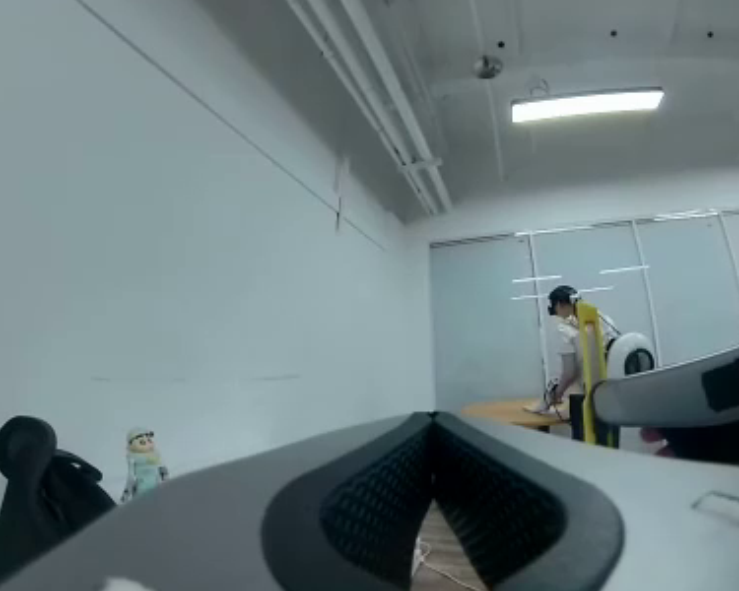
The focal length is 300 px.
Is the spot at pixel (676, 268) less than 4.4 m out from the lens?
Yes
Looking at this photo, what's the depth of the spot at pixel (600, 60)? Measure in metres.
The camera is 1.67 m from the spot at pixel (600, 60).
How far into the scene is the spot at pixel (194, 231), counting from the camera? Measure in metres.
Roughly 1.10 m.
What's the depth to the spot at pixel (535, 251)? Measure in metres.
The depth is 2.69 m.
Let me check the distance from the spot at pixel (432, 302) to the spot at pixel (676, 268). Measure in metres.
About 2.59 m.
